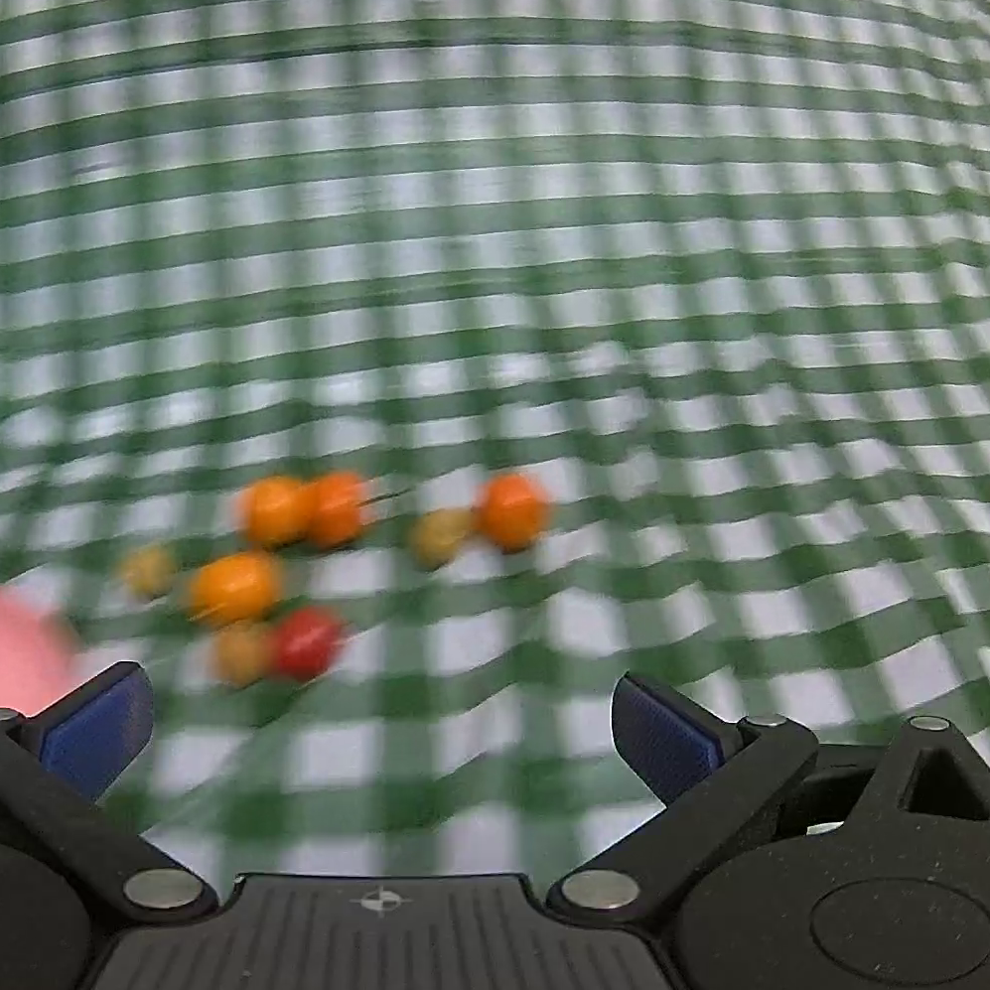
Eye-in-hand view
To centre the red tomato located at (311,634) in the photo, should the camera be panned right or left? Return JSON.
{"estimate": "left"}
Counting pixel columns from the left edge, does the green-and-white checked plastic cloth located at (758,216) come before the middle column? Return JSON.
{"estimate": "no"}
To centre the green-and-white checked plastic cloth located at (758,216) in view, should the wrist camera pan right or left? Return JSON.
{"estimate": "right"}
